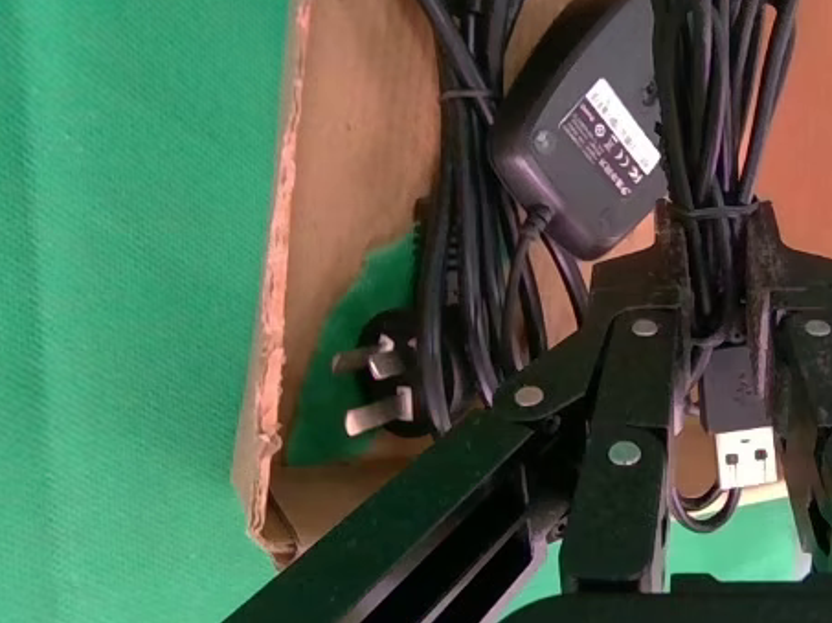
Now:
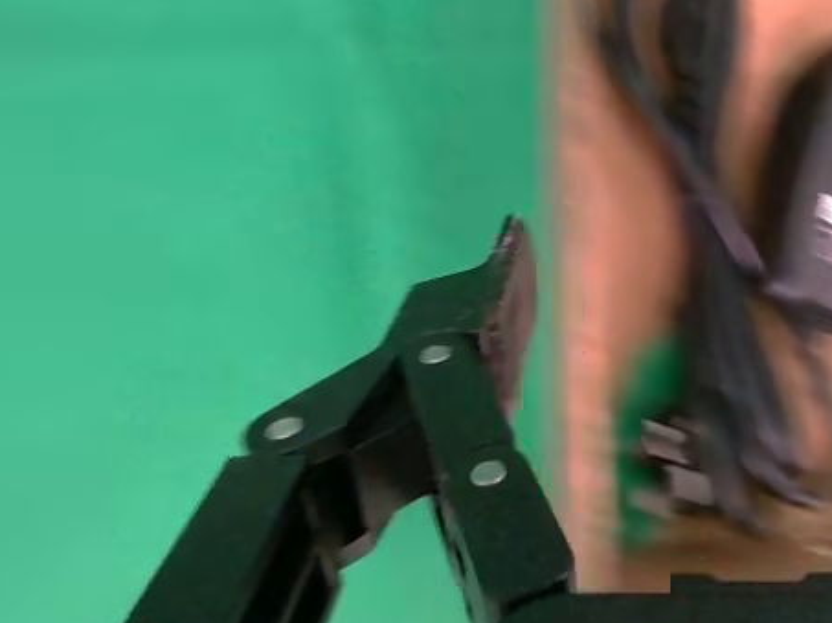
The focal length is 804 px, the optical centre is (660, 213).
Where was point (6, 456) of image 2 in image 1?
out of view
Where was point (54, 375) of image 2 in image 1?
out of view
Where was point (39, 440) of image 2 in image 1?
out of view
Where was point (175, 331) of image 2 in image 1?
out of view
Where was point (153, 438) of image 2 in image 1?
out of view
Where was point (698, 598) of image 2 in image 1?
on the gripper
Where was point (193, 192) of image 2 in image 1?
out of view
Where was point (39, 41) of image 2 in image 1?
out of view
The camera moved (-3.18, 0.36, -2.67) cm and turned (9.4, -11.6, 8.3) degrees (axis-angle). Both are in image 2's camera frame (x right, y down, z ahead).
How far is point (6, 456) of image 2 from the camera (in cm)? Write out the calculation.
In image 1: out of view, so can't triangulate
Estimated depth ≈ 19.3 cm
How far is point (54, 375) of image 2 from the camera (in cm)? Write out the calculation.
In image 1: out of view, so can't triangulate
Estimated depth ≈ 19.9 cm
